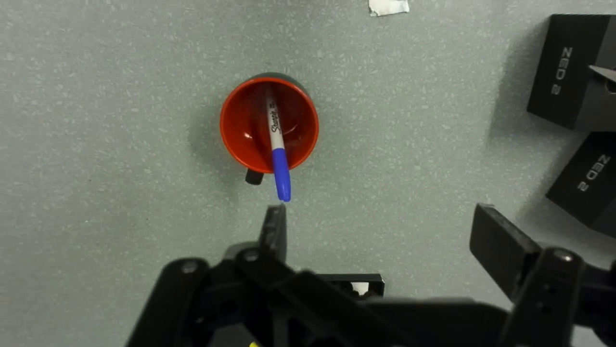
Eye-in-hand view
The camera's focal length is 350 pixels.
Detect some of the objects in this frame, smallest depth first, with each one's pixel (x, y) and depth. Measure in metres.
blue sharpie marker: [282, 177], 0.318 m
black ZED 2 box: [565, 92], 0.339 m
red mug: [244, 131], 0.372 m
black ZED 2 box: [585, 188], 0.392 m
black plastic object: [375, 282], 0.475 m

